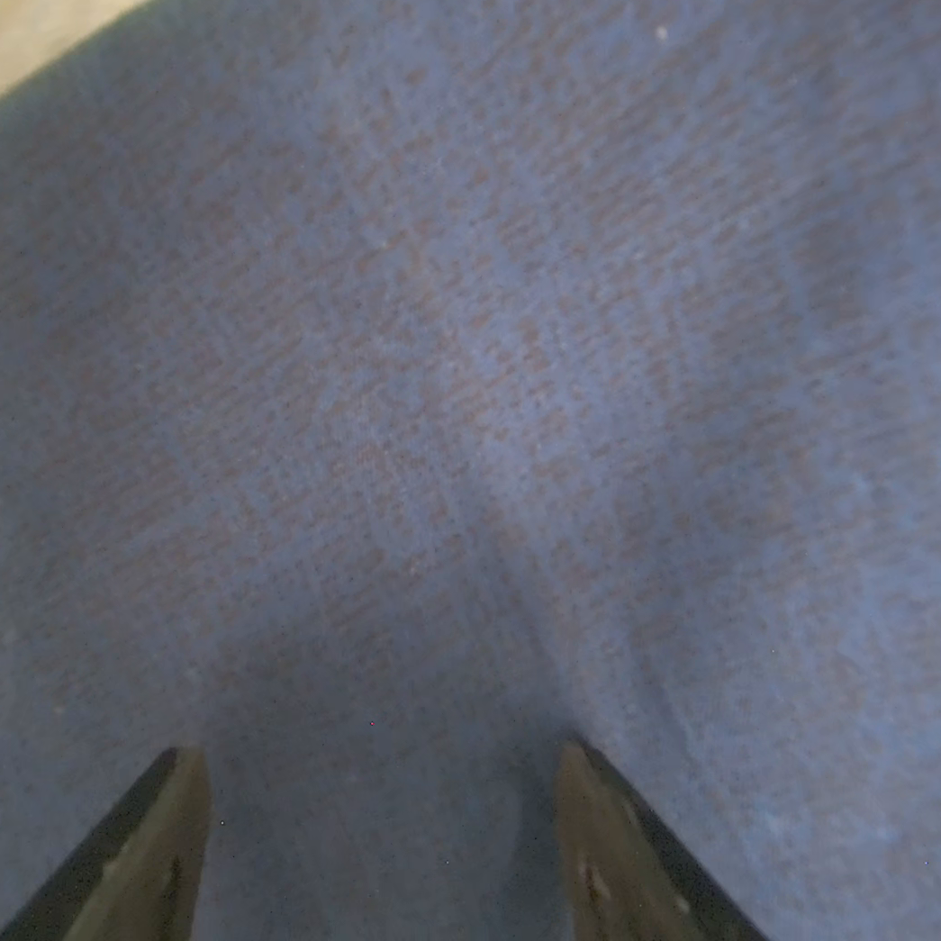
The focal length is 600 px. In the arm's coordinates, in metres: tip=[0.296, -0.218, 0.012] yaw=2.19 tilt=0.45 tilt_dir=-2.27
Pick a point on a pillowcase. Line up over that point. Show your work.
Pillowcase: pixel (477, 330)
Going straight down, the gripper lands at: (392, 756)
Gap right in the picture ≈ 0.014 m
Gap up in the picture ≈ 0.063 m
Picture right, in the arm's axes = (cos(yaw), sin(yaw)) = (cos(2.19), sin(2.19)) = (-0.580, 0.814)
Picture up, in the arm's axes = (-sin(yaw), cos(yaw)) = (-0.814, -0.580)
Move = gap right · picture right + gap up · picture up = 0.014 · (-0.580, 0.814) + 0.063 · (-0.814, -0.580) = (-0.059, -0.025) m
New position = tip + move = (0.296, -0.218) + (-0.059, -0.025) = (0.237, -0.243) m
Length of the move = √((-0.059)² + (-0.025)²) = 0.064 m
Lined up before the move (within 0.02 m)? 0.064 ≥ 0.02, so no
